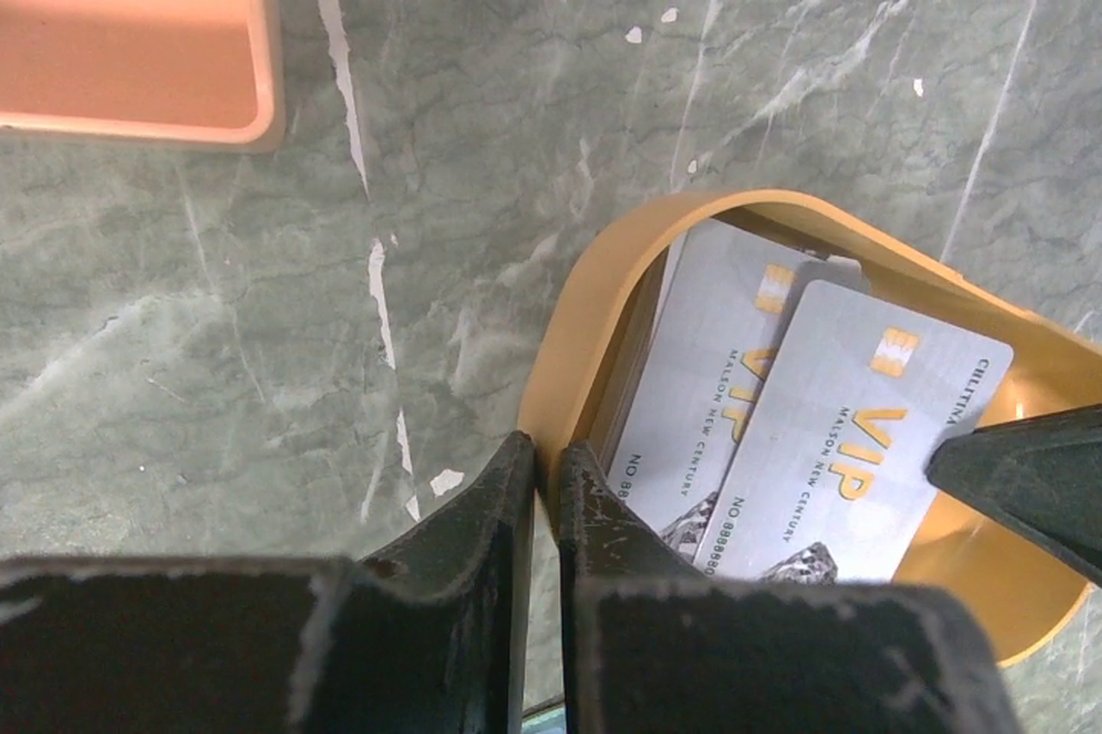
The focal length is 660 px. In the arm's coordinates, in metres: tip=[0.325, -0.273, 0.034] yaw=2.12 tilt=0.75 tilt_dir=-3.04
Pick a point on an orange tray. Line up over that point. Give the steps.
Orange tray: at (1017, 587)
Going straight down, the gripper lands at: (516, 413)
Gap right in the image ~ 0.138 m
Gap up in the image ~ -0.054 m
Image right, in the arm's axes = (cos(yaw), sin(yaw)) = (cos(2.12), sin(2.12)) = (-0.522, 0.853)
Image up, in the arm's axes = (-sin(yaw), cos(yaw)) = (-0.853, -0.522)
Move = gap right * image right + gap up * image up = 0.138 * (-0.522, 0.853) + (-0.054) * (-0.853, -0.522) = (-0.026, 0.146) m
Goal = tip + move = (0.325, -0.273) + (-0.026, 0.146) = (0.299, -0.127) m
Length of the move = sqrt((-0.026)**2 + 0.146**2) = 0.148 m
Lined up before the move (within 0.02 m)? 0.148 >= 0.02, so no
